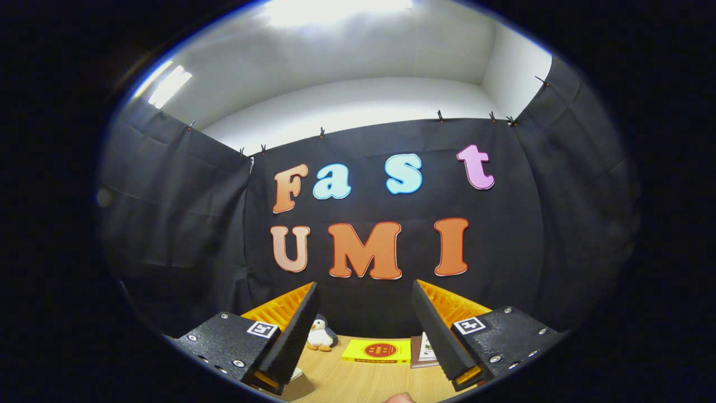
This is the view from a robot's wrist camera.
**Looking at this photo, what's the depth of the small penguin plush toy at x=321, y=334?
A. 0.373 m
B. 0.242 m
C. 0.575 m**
C

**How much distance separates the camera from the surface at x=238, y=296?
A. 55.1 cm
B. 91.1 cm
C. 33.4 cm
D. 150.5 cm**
B

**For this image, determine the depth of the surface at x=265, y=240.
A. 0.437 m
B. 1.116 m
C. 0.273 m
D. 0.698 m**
B

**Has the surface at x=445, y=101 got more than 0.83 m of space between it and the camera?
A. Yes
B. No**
A

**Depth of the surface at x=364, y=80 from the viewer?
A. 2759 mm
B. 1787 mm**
B

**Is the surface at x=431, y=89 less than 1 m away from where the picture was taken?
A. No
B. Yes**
A

